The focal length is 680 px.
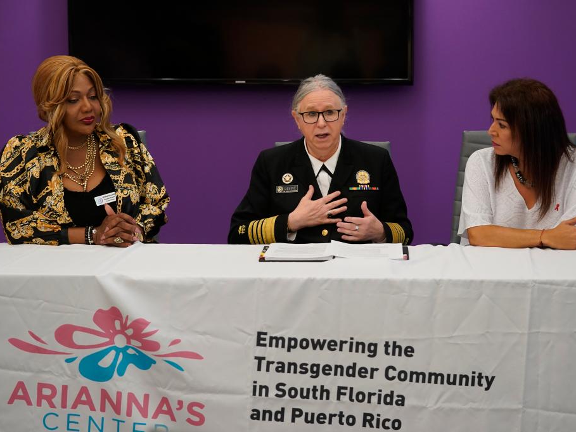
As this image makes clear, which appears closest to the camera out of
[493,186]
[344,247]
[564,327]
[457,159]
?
[564,327]

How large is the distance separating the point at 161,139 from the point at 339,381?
9.38 ft

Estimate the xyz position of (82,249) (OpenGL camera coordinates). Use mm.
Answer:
(-664, -109, -2188)

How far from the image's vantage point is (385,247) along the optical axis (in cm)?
211

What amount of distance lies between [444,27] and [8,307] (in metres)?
3.13

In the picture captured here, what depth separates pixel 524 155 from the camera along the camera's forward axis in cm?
243

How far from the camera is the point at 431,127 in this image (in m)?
4.19

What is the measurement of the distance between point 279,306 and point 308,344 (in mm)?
129

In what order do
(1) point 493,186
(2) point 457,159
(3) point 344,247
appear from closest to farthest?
(3) point 344,247 → (1) point 493,186 → (2) point 457,159

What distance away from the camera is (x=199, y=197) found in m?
4.36

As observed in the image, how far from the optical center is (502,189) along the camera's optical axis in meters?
2.51

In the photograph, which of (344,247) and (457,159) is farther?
(457,159)

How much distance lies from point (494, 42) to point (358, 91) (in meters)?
0.87

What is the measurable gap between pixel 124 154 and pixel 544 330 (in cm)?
166

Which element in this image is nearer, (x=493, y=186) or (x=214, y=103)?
(x=493, y=186)

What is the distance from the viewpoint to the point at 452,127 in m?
4.17

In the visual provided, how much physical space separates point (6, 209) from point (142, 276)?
0.82m

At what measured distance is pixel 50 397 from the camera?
1851 millimetres

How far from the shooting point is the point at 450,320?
1.78 metres

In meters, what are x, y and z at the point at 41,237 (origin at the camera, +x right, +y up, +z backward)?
(-0.84, -0.07, -2.32)

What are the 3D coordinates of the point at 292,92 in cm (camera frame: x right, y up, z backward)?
(3, 78, -423)

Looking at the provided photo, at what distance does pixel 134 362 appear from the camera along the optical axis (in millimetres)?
1837

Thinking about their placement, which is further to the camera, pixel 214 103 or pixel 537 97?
pixel 214 103
